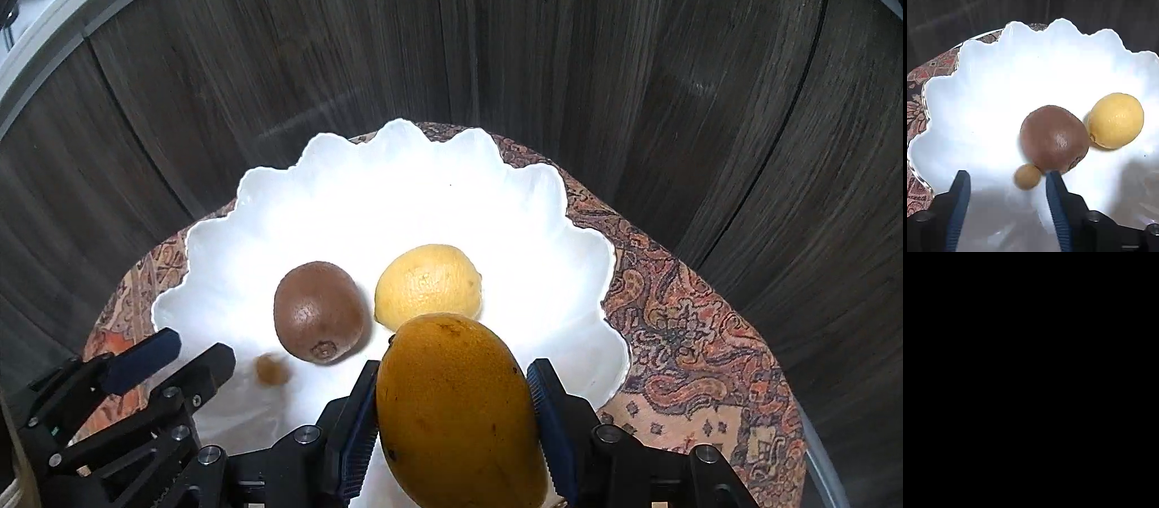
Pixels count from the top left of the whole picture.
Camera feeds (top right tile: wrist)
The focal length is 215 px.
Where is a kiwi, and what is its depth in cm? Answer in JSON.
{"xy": [1054, 139], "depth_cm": 16.7}
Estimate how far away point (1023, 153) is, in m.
0.21
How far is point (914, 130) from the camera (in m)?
0.23
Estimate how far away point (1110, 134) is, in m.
0.18
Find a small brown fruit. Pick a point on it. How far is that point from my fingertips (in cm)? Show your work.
Where the fingertips would meet: pixel (1007, 177), depth ≈ 13.1 cm
Small brown fruit: pixel (1027, 176), depth ≈ 18.0 cm
Forward = object depth − fingertip depth = 18.0 − 13.1 = 4.9 cm
Right of the fingertips ≈ 1.7 cm
Down from the fingertips ≈ 1.3 cm
Total distance = √(forward² + right² + down²) = √(4.9² + 1.7² + 1.3²) = 5.3 cm
